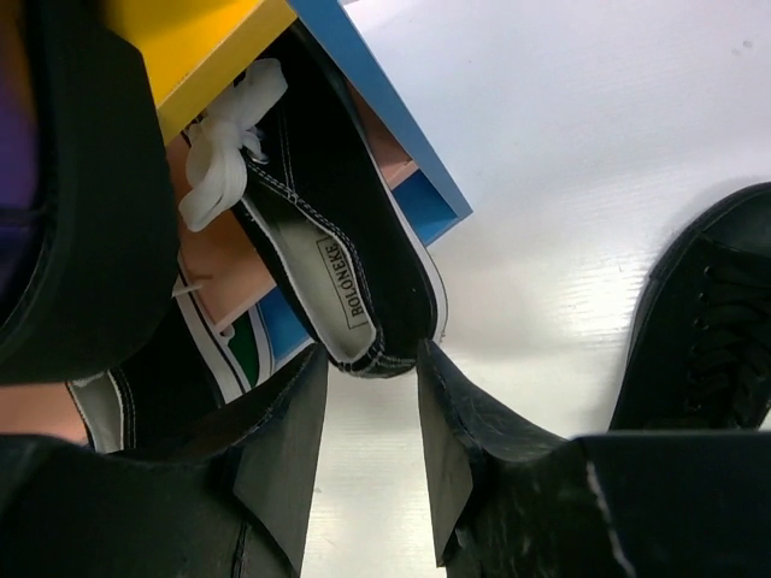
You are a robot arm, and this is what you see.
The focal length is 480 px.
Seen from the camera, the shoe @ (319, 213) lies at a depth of 18.2 cm.
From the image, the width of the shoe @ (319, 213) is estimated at 5.9 cm.
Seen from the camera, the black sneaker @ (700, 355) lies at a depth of 27.3 cm.
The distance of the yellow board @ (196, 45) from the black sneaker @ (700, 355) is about 29.3 cm.
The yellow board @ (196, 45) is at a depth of 12.5 cm.
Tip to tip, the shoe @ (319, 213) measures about 11.4 cm.
